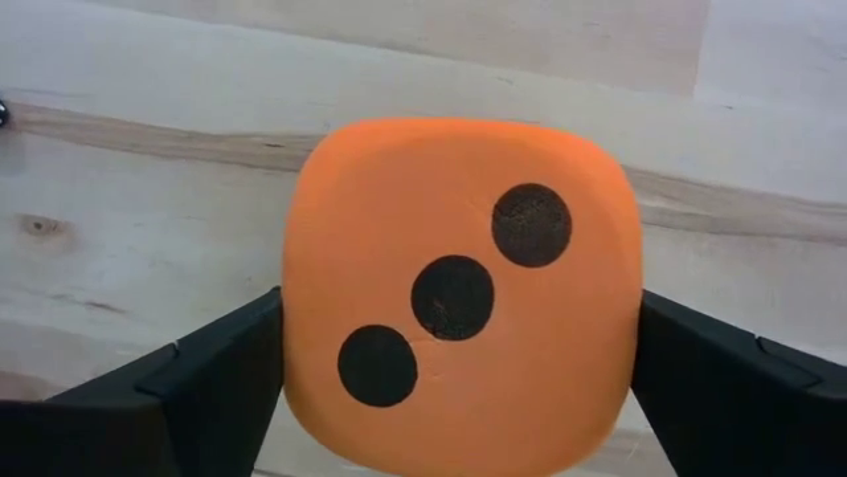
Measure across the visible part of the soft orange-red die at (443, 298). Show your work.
Physical span: about 7.8 cm
Endpoints: (283, 298), (639, 298)
Span in the image = 639 - 283 = 356 px
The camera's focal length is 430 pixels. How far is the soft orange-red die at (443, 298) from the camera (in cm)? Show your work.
Distance from the camera = focal length * physical span / span in the image = 430 * 7.8 / 356 = 9.4 cm
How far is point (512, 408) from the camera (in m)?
0.09
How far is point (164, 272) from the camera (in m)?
0.17
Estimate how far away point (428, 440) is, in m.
0.09
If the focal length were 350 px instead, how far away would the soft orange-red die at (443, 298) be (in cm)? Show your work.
Distance from the camera = focal length * physical span / span in the image = 350 * 7.8 / 356 = 7.7 cm
